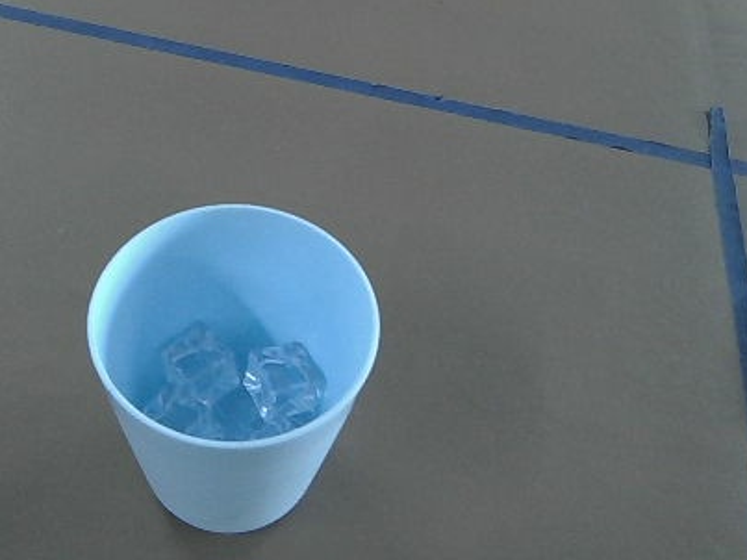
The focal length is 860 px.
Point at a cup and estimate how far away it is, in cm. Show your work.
Position in the image: (247, 269)
Edge pixels: (152, 488), (289, 214)
Span in the image = sqrt((289 - 152)^2 + (488 - 214)^2) = 306 px
True span ≈ 9.1 cm
Distance from the camera = focal length * true span / span in the image = 860 * 9.1 / 306 = 25.6 cm
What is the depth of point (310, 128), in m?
0.399
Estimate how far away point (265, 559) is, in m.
0.270
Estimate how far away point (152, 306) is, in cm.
26.1
